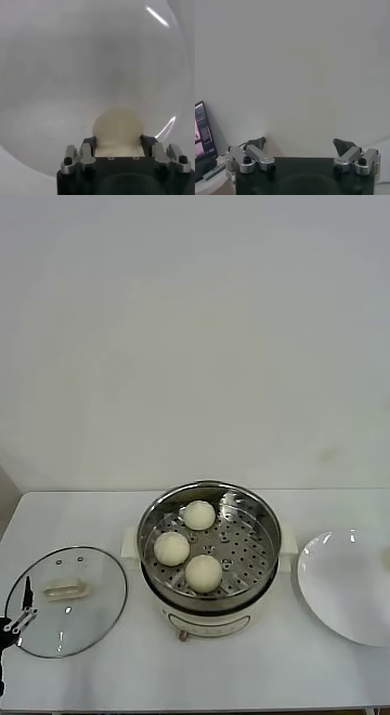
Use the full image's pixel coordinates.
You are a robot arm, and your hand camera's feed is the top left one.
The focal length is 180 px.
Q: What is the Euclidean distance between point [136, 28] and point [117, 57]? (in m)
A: 0.051 meters
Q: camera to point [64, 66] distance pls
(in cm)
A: 25.4 centimeters
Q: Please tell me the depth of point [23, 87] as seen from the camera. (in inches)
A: 9.8 inches
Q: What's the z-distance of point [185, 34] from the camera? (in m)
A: 0.277 meters
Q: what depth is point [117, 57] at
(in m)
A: 0.264 meters
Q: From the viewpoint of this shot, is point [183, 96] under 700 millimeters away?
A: yes
